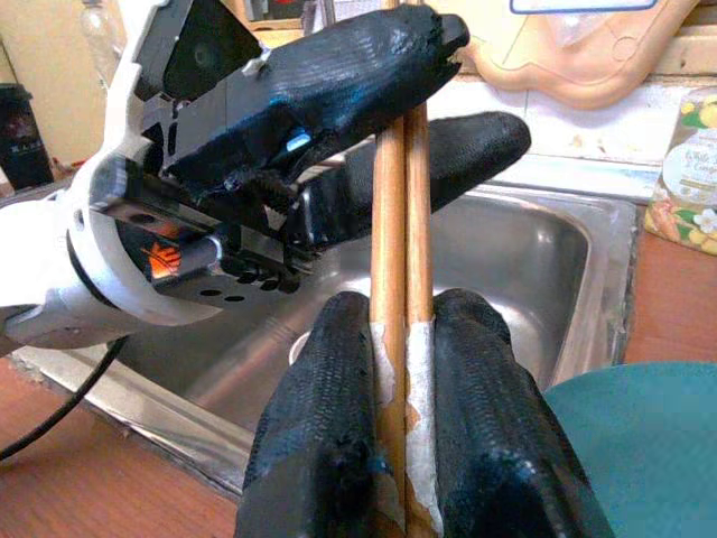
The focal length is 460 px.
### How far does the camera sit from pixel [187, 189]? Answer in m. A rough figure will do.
0.12m.

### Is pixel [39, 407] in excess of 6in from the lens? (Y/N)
Y.

